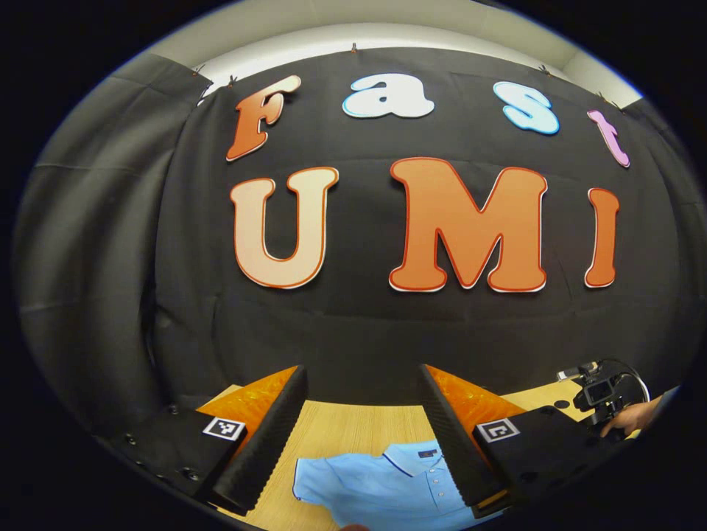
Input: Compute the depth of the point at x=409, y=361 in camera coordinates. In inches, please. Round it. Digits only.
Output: 20
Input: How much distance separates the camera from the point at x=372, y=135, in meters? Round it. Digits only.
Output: 0.47
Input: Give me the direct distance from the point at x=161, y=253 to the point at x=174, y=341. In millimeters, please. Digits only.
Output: 301
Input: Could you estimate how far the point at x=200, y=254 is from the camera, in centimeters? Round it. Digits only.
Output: 57
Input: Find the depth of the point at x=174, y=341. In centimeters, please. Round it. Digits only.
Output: 53
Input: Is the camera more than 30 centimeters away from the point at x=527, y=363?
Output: Yep.
